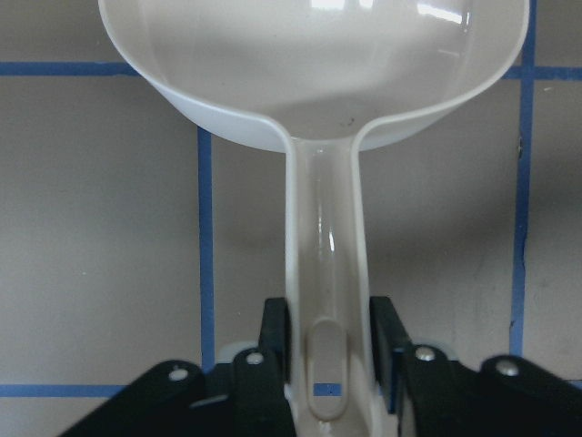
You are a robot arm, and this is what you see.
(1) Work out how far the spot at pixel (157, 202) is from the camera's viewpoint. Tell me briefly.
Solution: Around 31.2 centimeters.
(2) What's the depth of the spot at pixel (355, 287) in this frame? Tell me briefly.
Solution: It's roughly 15.3 centimeters from the lens.
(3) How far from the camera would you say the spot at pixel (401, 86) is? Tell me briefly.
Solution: Around 23.2 centimeters.
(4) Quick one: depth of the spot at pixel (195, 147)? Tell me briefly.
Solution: It's 31.0 centimeters away.
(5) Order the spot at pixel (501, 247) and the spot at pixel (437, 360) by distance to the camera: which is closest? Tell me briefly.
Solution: The spot at pixel (437, 360) is nearer.
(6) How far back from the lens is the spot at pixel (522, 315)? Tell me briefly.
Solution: 32.7 centimeters or so.
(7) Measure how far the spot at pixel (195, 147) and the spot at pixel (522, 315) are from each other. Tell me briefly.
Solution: The distance is about 27.9 centimeters.
